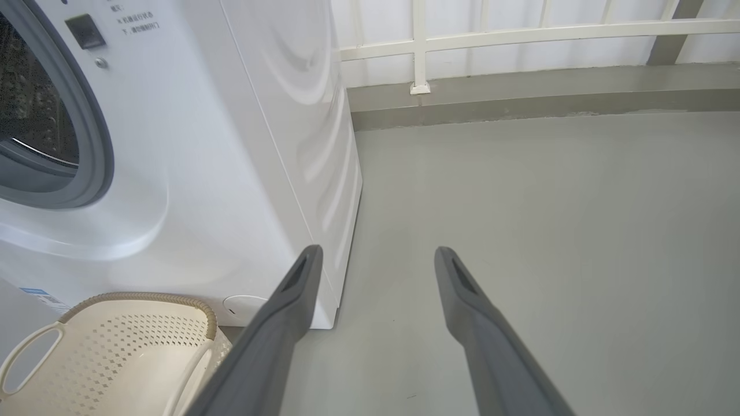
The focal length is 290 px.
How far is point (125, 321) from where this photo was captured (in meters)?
0.439

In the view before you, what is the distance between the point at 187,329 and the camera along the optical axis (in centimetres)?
43.0

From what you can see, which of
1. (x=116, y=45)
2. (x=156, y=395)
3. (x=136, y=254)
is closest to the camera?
(x=116, y=45)

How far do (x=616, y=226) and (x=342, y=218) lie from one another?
0.514 metres

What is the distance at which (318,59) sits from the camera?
1.322ft

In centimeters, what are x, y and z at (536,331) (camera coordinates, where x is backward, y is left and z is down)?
(-40.4, -24.0, 17.9)

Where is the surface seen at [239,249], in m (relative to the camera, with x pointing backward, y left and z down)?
(-0.316, 0.148, 0.047)

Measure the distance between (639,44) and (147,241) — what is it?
4.677 ft

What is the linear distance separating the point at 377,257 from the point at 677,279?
48.8 centimetres

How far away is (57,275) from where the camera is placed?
402mm

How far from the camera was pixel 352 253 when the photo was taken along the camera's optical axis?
57.2 cm

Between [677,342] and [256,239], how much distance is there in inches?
22.03

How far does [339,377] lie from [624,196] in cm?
65.2

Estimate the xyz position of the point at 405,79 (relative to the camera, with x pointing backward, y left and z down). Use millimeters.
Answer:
(-1002, -124, -461)

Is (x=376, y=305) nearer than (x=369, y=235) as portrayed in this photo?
Yes

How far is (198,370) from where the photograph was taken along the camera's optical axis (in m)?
0.310

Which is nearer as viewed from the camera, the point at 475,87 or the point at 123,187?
the point at 123,187

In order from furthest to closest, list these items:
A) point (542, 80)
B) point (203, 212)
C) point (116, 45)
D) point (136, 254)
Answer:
1. point (542, 80)
2. point (136, 254)
3. point (203, 212)
4. point (116, 45)

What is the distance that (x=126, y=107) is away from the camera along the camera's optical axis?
226mm

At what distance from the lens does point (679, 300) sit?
15.67 inches

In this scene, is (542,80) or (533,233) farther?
(542,80)

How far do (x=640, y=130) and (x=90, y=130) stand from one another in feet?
3.631

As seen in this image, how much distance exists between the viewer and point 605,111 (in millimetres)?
816
